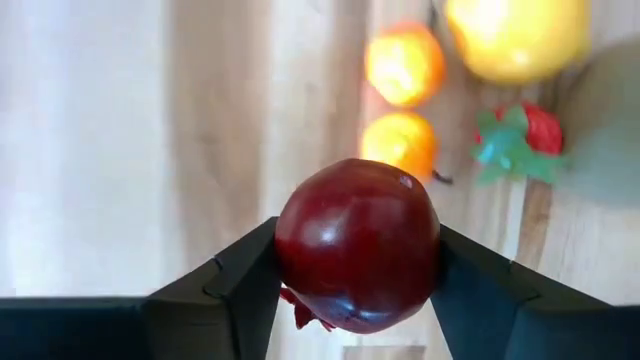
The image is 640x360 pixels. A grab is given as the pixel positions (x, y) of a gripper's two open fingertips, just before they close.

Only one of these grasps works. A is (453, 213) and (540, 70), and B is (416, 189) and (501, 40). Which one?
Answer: A

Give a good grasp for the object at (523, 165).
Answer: [[500, 199], [505, 84]]

